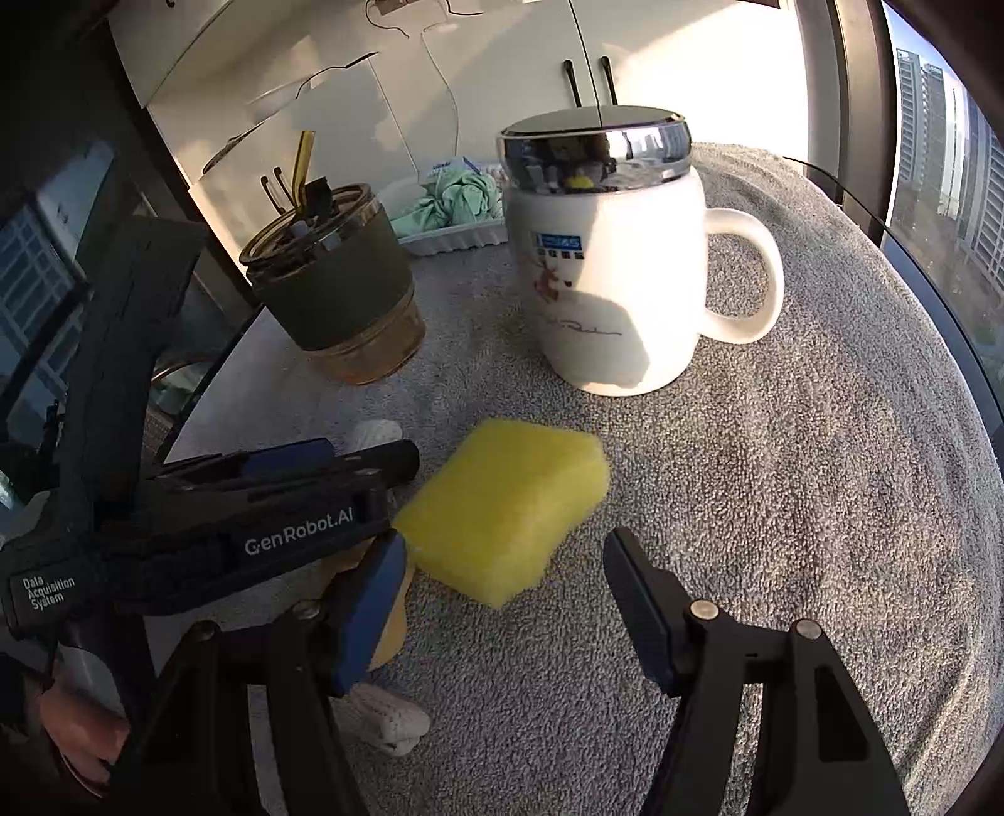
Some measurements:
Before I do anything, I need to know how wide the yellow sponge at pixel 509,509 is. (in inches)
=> 3
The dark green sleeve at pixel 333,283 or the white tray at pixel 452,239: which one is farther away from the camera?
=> white tray
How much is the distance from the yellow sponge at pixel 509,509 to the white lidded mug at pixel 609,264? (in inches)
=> 4
